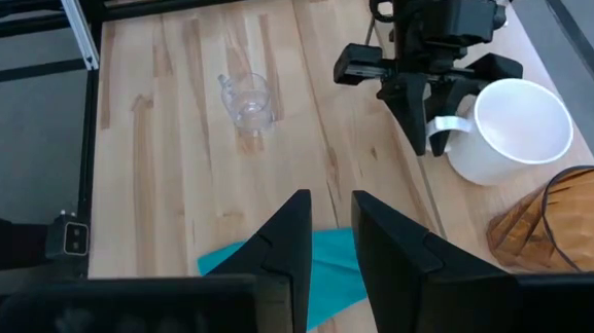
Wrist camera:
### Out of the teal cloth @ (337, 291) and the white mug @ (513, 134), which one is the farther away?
That's the teal cloth.

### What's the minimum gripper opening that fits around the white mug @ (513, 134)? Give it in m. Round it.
I'd estimate 0.07 meters.

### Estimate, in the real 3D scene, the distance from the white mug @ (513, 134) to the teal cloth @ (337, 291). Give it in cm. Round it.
29 centimeters or so.

